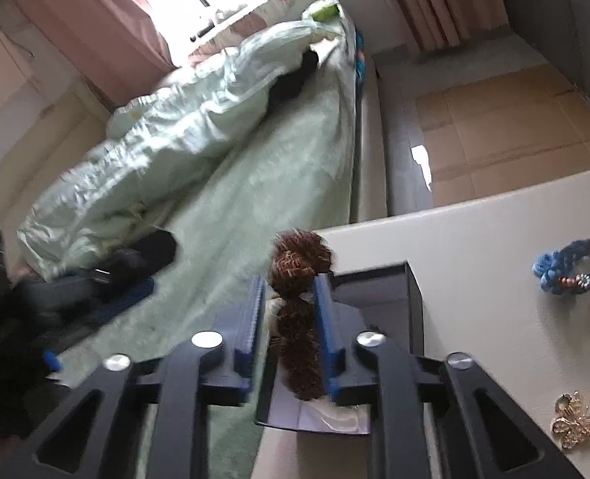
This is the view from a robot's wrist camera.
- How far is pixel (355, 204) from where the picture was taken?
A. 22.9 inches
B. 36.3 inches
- A. 22.9 inches
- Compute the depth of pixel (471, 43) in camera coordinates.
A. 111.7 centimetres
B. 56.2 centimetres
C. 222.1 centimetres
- A. 111.7 centimetres
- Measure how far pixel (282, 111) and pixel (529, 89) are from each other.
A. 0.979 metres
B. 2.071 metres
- A. 0.979 metres
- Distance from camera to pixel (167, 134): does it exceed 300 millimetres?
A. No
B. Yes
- B. Yes
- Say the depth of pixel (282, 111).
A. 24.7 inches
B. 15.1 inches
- A. 24.7 inches
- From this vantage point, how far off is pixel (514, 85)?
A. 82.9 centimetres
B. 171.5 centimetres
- A. 82.9 centimetres
